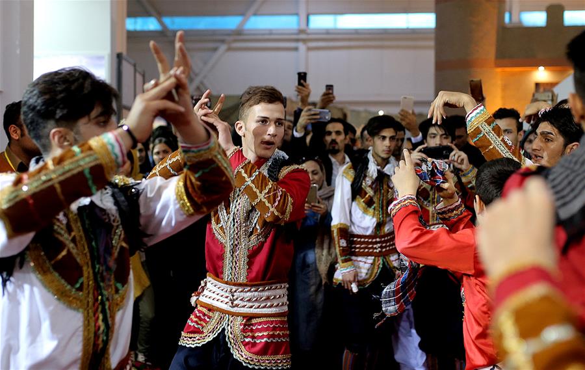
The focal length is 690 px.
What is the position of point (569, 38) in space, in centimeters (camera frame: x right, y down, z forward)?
(373, -198, 924)

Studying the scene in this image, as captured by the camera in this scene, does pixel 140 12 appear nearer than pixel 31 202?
No

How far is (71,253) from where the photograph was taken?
1664mm

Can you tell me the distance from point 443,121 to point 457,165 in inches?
47.2

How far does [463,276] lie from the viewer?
251 centimetres

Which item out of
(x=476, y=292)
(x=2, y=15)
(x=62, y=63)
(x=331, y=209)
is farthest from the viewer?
(x=62, y=63)

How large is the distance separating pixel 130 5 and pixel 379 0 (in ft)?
17.6

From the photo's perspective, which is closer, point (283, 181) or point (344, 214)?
point (283, 181)

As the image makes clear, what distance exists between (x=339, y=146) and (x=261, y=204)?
2868 millimetres

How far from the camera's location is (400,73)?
14.6m

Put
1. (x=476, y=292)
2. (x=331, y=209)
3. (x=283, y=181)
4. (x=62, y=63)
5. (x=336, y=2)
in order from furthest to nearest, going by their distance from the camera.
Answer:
(x=336, y=2), (x=62, y=63), (x=331, y=209), (x=283, y=181), (x=476, y=292)

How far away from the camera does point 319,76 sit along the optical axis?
14664 mm

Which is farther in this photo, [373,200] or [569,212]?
[373,200]

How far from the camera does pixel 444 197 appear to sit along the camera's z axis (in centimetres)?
283

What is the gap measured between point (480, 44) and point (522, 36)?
0.82 meters

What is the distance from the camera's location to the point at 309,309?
4441 mm

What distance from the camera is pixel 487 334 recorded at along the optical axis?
2.34 m

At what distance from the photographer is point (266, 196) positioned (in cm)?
273

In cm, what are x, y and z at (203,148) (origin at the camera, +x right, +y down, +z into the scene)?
(-22, -9, 170)

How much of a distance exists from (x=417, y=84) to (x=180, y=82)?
13.4m

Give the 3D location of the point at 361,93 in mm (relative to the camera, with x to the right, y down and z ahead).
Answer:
(1483, -1964, 14703)

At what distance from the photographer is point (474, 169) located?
4090mm

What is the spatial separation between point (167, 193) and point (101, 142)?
14.4 inches
